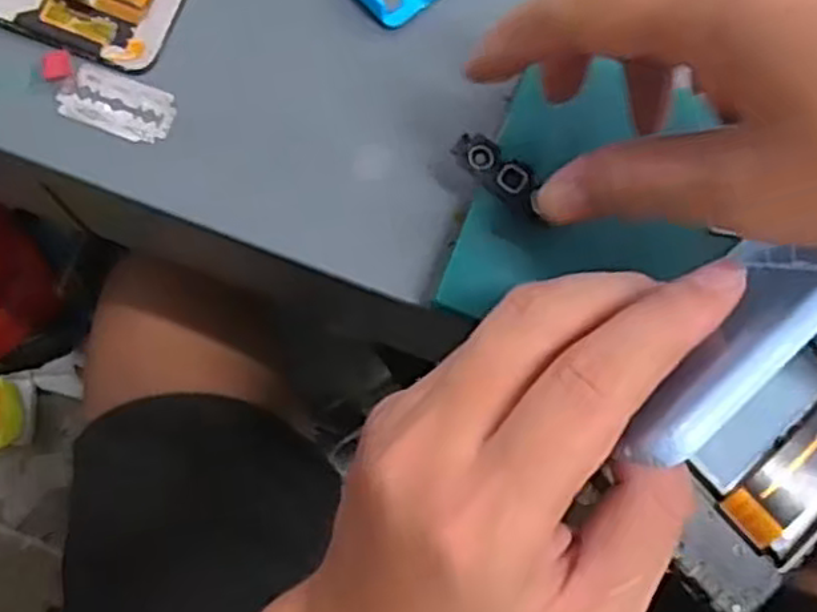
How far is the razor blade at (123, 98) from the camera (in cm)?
30.7
